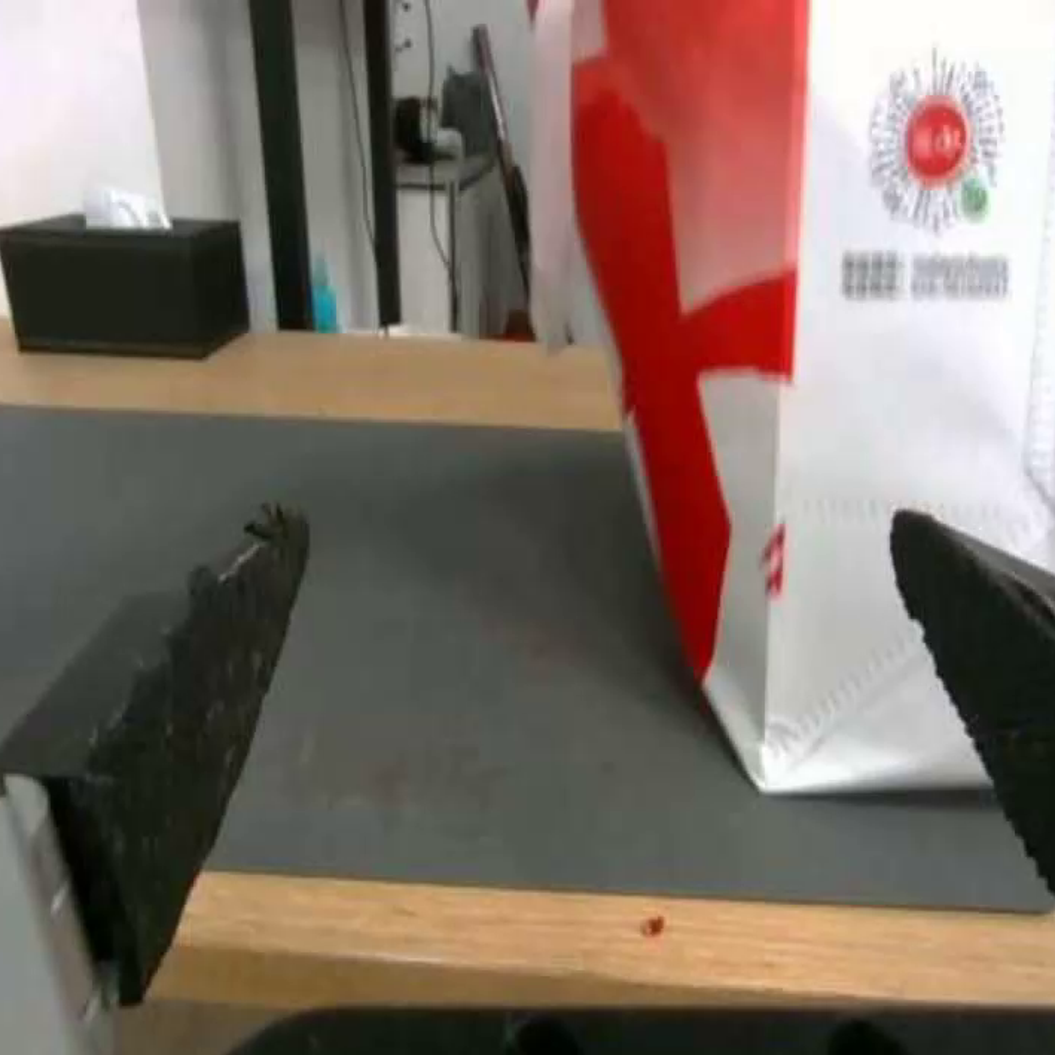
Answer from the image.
### How wide do my fingers need to spread to hold the small round logo at (x=935, y=136)?
4.4 centimetres wide.

